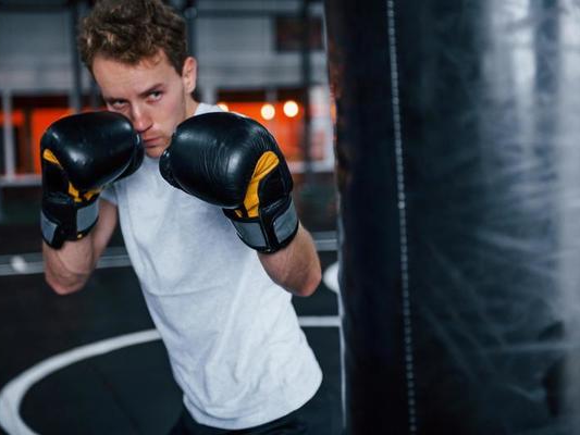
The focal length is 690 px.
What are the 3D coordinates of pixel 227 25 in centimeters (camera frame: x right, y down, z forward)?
(-135, -419, 1510)

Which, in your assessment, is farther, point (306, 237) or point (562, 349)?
point (306, 237)

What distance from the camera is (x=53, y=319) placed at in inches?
191

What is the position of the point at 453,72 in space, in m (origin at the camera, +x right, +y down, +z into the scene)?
(0.20, -0.18, 0.87)

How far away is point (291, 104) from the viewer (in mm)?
14759

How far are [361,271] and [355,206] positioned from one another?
0.09 m

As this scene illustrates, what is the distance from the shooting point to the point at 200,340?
165 centimetres

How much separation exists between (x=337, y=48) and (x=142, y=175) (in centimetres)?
87

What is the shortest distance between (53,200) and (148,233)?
0.23m

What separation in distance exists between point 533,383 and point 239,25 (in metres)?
15.0

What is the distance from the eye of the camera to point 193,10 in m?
10.8

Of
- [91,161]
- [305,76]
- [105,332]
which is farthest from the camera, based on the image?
[305,76]

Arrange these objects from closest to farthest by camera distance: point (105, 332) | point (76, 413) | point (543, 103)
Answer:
point (543, 103)
point (76, 413)
point (105, 332)

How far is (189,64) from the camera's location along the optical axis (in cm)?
170

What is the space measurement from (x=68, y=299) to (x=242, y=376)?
4.12 metres

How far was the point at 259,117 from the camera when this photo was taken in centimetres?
1768

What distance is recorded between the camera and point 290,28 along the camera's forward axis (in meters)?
15.6

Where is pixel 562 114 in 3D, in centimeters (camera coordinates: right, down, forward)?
(33, -13, 86)

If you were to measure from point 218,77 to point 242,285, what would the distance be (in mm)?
14198

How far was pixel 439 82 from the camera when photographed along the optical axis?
2.86ft

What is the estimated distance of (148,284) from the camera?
5.55 ft

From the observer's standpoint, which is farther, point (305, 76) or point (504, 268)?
point (305, 76)
